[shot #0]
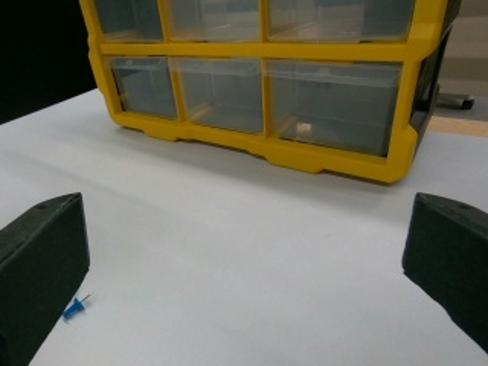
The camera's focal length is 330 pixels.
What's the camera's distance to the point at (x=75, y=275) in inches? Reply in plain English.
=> The camera is 3.3 inches from the point at (x=75, y=275).
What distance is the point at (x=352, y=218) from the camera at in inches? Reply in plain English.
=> About 10.6 inches.
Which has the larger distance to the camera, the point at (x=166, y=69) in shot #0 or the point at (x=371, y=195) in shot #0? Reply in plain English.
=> That would be the point at (x=166, y=69) in shot #0.
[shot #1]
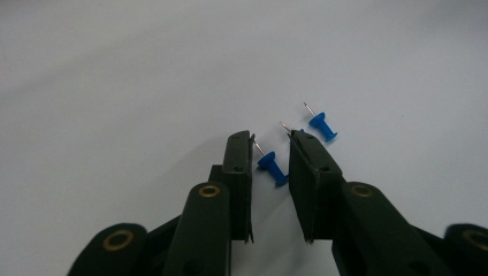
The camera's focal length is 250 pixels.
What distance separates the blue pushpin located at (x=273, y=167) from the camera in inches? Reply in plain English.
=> Depth: 4.4 inches.
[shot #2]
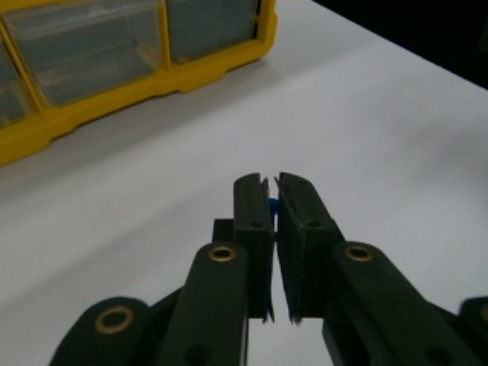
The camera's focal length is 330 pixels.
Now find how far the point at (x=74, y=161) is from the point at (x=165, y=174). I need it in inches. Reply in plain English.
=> I'd say 3.1 inches.
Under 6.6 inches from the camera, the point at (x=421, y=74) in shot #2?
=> no
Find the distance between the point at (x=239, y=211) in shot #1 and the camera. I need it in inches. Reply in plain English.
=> I'd say 3.0 inches.
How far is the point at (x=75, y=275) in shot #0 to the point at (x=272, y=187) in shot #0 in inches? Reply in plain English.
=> My estimate is 9.6 inches.
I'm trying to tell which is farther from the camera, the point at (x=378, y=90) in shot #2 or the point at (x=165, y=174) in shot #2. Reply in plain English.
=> The point at (x=378, y=90) in shot #2 sits farther back.
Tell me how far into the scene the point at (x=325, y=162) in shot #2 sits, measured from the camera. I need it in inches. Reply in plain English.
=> Depth: 11.8 inches.
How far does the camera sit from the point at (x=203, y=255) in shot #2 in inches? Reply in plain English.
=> The depth is 2.8 inches.
